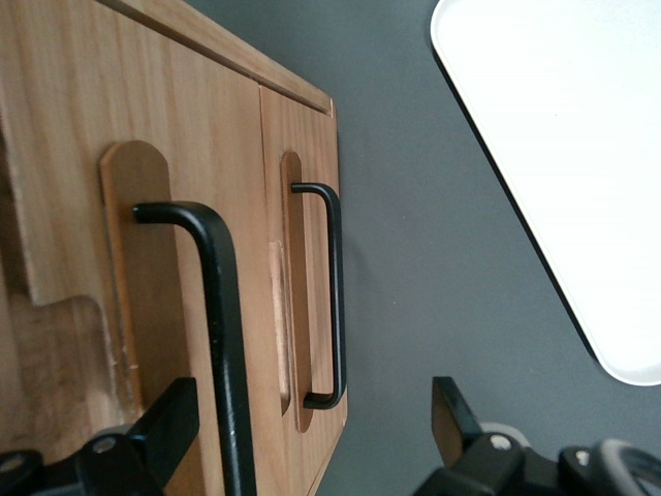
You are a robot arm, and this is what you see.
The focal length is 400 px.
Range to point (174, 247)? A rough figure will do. About 154 mm
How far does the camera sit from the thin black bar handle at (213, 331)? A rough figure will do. About 133 mm
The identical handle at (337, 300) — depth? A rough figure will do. About 281 mm
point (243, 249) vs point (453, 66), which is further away Point (453, 66)
